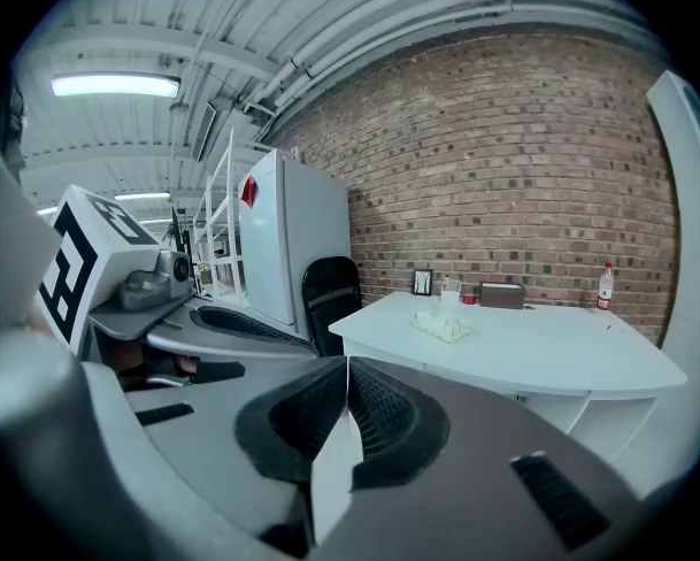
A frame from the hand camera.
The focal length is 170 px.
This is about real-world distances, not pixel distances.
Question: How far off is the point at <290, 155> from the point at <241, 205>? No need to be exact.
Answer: That's roughly 81 cm.

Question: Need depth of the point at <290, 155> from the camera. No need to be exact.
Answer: It's 133 cm away.

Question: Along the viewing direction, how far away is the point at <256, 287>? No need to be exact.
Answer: It's roughly 96 cm from the lens.

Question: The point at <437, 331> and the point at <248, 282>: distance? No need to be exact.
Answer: They're about 106 cm apart.

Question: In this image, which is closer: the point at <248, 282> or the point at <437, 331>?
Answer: That would be the point at <437, 331>.

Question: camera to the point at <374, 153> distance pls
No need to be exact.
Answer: Depth: 98 cm.

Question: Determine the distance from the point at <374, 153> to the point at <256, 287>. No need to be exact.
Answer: About 113 cm.

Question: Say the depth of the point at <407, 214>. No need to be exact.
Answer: Somewhere near 94 cm.

